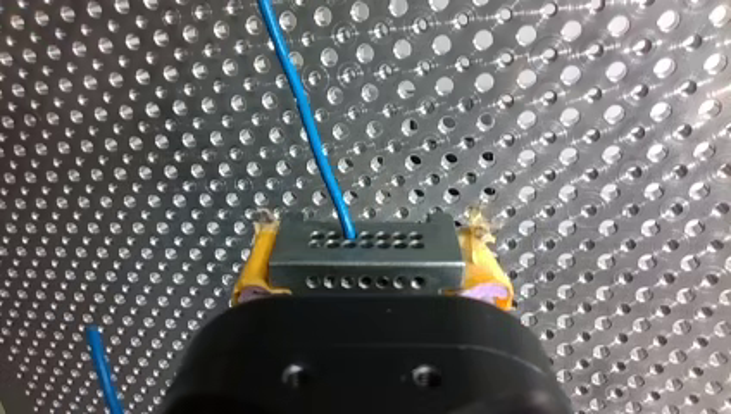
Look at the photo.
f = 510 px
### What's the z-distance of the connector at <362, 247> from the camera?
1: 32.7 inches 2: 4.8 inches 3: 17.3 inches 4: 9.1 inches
2

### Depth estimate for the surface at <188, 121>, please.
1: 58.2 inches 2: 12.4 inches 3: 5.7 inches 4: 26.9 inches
2

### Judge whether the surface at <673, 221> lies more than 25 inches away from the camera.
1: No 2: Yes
1

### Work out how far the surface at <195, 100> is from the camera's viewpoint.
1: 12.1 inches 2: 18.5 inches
1

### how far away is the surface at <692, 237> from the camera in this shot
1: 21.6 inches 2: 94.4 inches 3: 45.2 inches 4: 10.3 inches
4

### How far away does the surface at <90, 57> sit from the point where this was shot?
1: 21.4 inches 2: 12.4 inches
2

